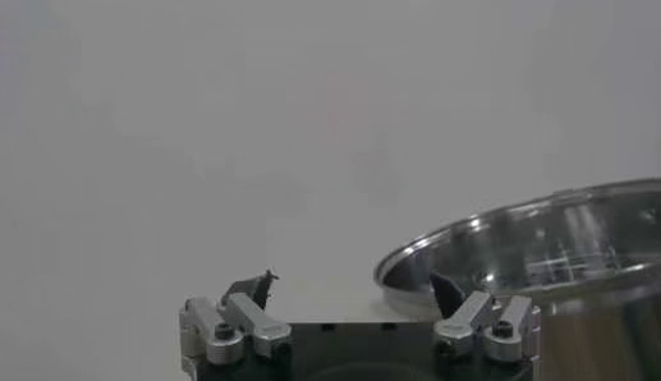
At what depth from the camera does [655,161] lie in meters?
0.693

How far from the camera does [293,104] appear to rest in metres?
0.613

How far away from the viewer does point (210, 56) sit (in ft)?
1.925

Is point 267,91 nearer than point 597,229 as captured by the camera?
No

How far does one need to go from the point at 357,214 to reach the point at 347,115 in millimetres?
148

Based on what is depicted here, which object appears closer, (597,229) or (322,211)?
(597,229)

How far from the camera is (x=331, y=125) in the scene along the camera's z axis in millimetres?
622

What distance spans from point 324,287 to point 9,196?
0.464m

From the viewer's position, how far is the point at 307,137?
62.0 centimetres

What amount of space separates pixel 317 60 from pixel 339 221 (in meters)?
0.240

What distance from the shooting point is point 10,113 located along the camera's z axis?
1.842ft

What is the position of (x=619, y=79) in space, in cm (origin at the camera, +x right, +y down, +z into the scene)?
(47.3, -18.1, 68.1)

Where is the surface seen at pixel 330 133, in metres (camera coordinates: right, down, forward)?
(0.000, -0.084, 0.623)

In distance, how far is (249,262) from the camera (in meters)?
0.634

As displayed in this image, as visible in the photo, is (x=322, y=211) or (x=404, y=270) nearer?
(x=404, y=270)

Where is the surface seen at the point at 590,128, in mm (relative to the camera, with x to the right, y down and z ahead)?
(419, -100, 674)

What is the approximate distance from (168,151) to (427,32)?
0.421 m

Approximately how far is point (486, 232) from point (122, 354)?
54.5cm

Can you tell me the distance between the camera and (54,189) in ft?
1.913

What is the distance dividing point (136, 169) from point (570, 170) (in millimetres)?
666

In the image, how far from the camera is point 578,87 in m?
0.670
